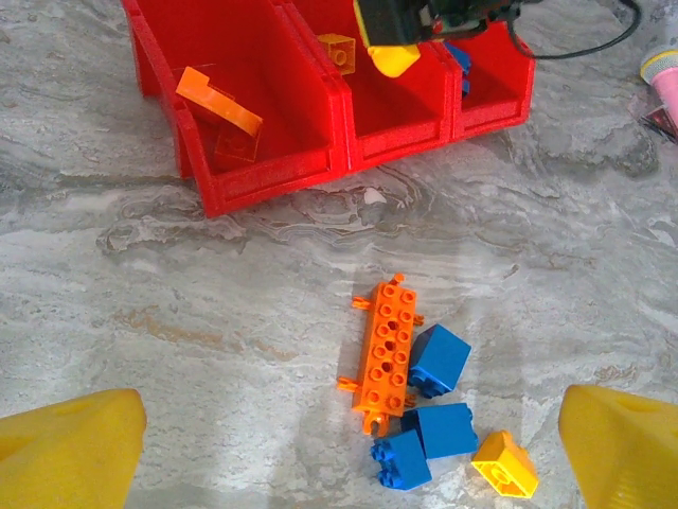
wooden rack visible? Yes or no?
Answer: No.
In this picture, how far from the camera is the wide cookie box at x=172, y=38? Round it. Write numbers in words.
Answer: Not in this picture.
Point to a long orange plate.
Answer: x=388, y=356
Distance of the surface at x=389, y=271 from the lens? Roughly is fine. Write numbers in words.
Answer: Three hundred fifty-three millimetres.
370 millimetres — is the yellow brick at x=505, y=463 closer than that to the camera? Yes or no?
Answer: Yes.
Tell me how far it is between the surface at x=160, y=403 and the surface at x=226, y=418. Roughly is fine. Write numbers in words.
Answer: Forty-two millimetres.
